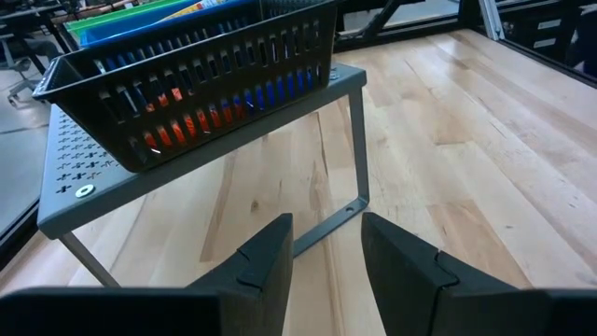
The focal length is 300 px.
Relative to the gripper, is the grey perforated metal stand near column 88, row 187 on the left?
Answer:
yes
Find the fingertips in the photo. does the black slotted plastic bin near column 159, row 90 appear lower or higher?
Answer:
higher
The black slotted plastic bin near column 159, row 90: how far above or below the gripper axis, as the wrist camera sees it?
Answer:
up 4.3 cm
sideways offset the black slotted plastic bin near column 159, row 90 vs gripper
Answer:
left 7.7 cm
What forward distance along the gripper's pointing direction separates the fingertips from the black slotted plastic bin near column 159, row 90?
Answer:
~4.8 cm
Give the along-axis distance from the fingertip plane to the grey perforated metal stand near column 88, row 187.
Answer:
~4.9 cm
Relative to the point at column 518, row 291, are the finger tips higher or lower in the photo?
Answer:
higher
